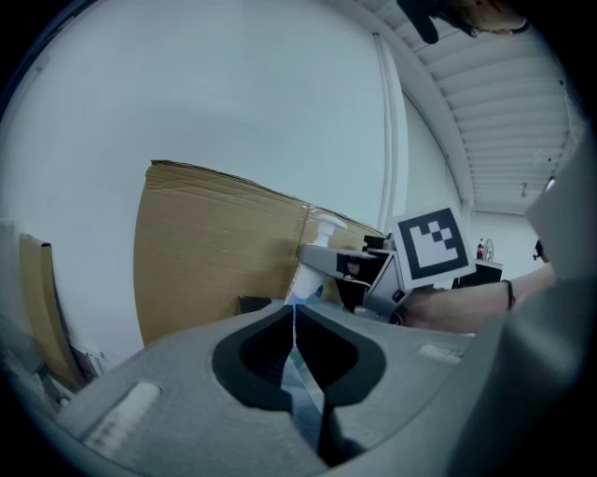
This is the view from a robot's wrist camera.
1. From this vantage point, how far off is the bottle at <306, 278> in cm?
18.0 cm
2. From this vantage point, how far off is the point at <256, 258> in cm?
24.7 cm
3. Is the point at <173, 304> at less than 15 cm from the camera? True or false?
false
4. From this vantage point, how far off is the point at <265, 180> in cm?
26.3 cm
5. Let me know how far beyond the point at <241, 247> the point at <319, 121> sits along the viewing direction. In cm, please.
6.5 cm
